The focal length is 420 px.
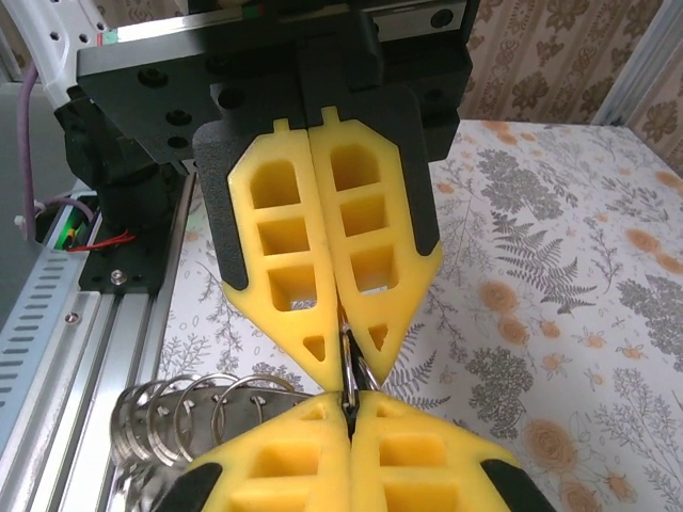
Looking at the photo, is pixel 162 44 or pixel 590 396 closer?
pixel 162 44

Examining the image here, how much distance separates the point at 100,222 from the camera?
0.44 meters

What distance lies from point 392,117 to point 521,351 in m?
0.35

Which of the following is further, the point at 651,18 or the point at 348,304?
the point at 651,18

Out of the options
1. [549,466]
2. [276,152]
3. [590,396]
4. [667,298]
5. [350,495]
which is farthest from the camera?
[667,298]

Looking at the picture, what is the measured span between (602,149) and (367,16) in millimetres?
700

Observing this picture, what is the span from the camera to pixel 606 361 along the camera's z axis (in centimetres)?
38.8

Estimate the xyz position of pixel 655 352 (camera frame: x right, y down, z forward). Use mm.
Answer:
(303, 94, 400)

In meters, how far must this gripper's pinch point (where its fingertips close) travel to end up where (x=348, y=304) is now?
0.03

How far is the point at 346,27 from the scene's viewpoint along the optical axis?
0.315 ft

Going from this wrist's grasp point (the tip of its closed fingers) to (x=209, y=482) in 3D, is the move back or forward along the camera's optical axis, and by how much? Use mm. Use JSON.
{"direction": "back", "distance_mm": 33}

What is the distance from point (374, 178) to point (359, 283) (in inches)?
1.11

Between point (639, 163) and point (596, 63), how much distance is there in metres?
0.21

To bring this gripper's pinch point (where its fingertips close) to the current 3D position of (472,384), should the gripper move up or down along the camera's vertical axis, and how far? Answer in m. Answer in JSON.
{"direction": "down", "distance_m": 0.075}

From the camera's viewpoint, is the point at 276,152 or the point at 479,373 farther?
the point at 479,373

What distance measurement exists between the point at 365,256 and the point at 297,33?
0.05 metres

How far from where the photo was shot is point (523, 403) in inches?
13.78

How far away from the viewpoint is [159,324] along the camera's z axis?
366 mm

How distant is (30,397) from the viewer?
31.1cm

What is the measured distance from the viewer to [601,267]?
18.63 inches

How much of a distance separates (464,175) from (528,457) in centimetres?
36.4

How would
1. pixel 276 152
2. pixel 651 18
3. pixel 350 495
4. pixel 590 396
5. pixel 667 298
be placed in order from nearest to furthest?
pixel 350 495 → pixel 276 152 → pixel 590 396 → pixel 667 298 → pixel 651 18

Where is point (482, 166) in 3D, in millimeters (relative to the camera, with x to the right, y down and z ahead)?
(195, -125, 587)

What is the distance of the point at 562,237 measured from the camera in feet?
1.65

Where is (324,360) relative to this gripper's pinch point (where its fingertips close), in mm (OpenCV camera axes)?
(-6, -11, 4)

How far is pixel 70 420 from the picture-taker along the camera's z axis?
0.30m

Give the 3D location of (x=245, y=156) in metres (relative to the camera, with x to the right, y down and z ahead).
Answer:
(-0.023, -0.023, 0.096)
